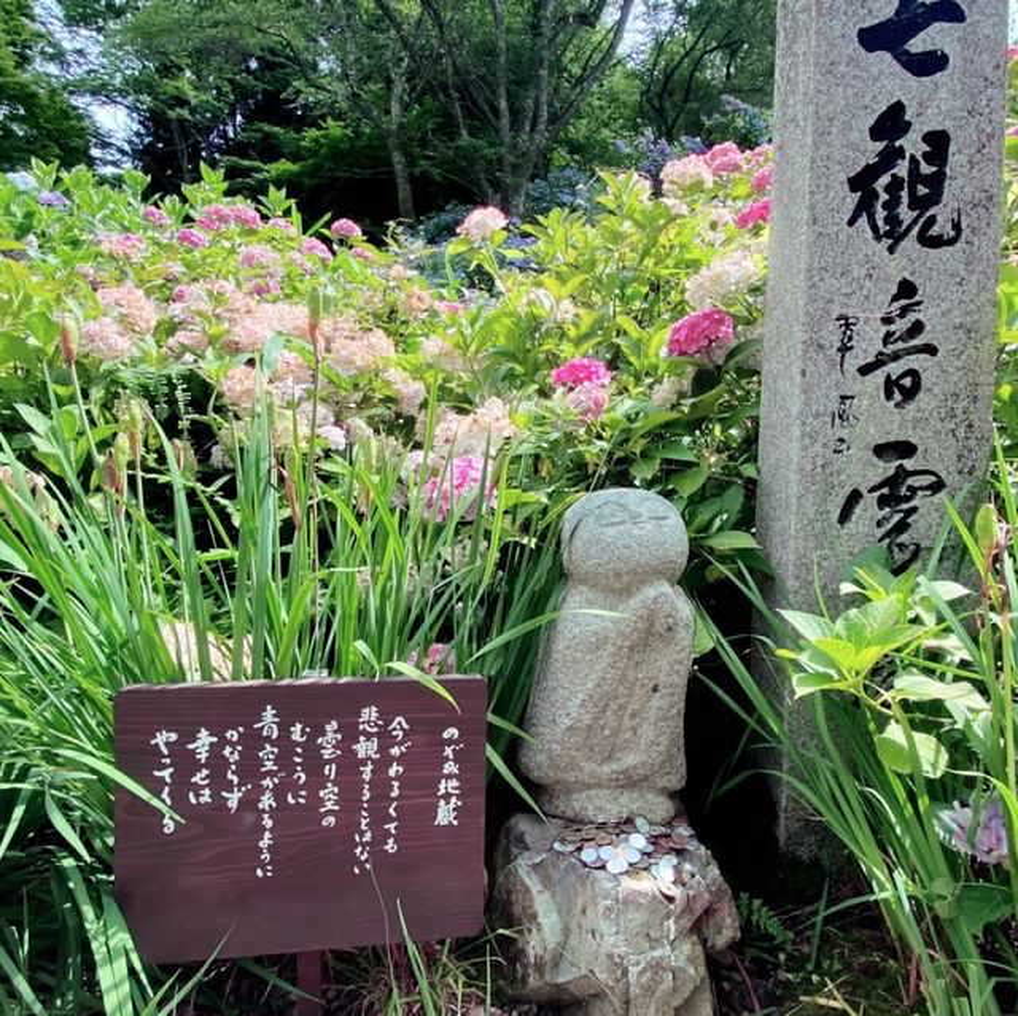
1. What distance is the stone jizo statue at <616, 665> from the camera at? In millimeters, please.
1719 millimeters.
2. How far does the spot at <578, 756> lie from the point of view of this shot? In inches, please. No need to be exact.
69 inches.
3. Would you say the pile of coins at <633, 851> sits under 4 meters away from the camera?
Yep.
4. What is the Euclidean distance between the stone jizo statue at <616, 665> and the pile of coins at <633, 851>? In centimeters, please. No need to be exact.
23 centimeters.
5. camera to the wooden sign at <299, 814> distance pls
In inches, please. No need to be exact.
62 inches.
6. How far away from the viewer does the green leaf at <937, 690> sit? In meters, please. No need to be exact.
1.54 meters.
